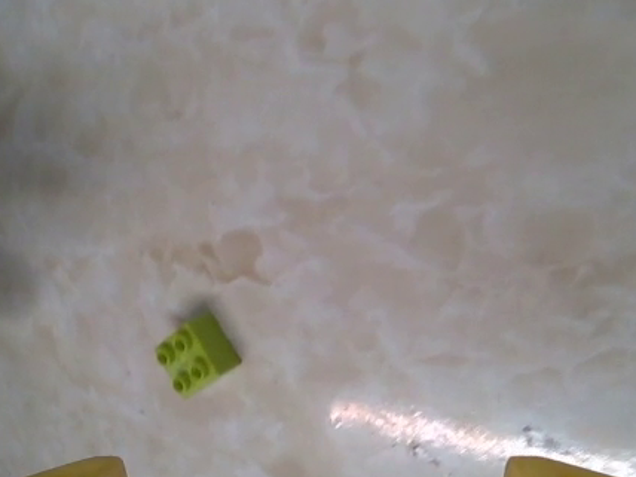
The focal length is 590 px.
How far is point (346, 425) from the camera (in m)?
0.28
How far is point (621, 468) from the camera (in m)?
0.22
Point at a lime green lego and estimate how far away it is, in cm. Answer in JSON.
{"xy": [198, 354], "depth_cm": 29.3}
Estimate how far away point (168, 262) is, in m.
0.32
